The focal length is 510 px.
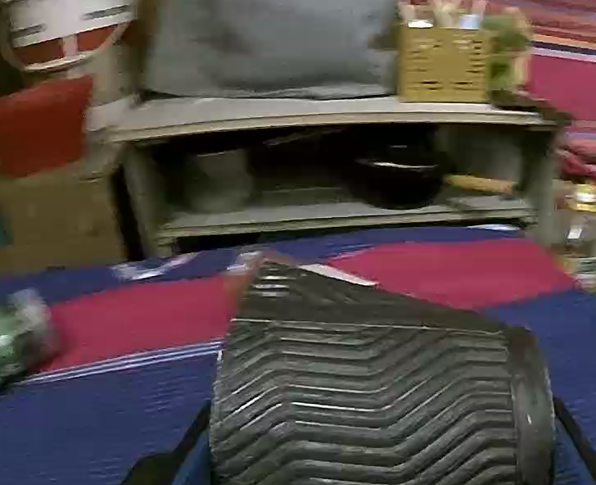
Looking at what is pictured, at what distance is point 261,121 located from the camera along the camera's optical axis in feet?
2.545

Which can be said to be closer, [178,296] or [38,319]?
[38,319]

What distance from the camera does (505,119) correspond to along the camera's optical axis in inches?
29.87

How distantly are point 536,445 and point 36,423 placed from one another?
13.50 inches

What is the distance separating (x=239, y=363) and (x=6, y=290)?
456mm

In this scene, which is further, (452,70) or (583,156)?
(583,156)

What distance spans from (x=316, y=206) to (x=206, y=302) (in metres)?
0.542

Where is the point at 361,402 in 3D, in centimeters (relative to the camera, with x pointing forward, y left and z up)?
(9.2, -1.2, -3.0)

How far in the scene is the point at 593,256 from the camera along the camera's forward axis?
1.081 m

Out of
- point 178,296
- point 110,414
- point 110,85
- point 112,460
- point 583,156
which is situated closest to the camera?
point 112,460

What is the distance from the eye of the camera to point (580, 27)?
3.625 feet

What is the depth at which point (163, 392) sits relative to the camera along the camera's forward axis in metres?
0.340

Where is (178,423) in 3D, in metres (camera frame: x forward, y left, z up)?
(0.313, 0.082, -0.116)

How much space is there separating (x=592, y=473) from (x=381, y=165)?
81.0cm

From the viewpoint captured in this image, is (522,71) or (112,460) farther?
(522,71)

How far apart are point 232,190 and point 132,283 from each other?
0.507 meters

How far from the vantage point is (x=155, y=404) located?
0.329m

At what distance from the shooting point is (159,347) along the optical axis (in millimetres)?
381

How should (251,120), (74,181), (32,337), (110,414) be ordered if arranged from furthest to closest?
(251,120)
(74,181)
(32,337)
(110,414)

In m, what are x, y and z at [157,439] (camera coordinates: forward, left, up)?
(0.301, 0.094, -0.123)

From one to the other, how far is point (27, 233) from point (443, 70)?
718 mm

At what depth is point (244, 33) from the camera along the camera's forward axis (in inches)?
32.69

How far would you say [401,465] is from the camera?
88 mm
